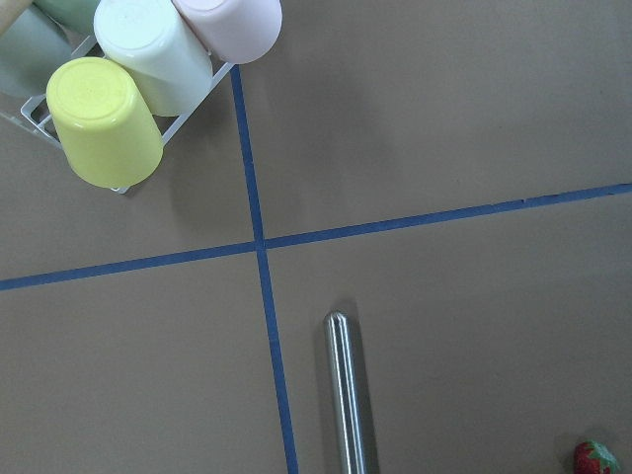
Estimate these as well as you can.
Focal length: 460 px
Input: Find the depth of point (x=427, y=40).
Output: Approx. 47.5 centimetres.
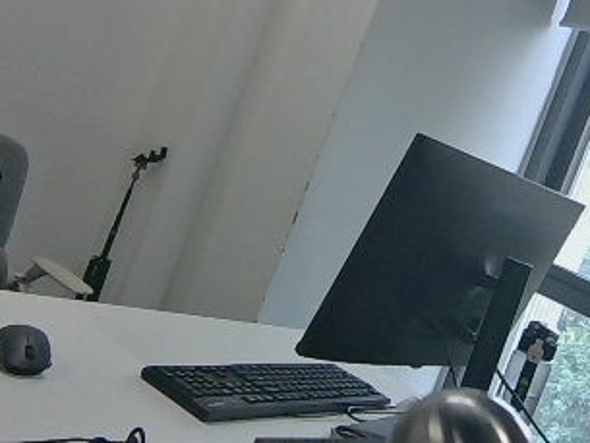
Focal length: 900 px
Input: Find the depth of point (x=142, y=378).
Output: Approx. 128.7 centimetres.
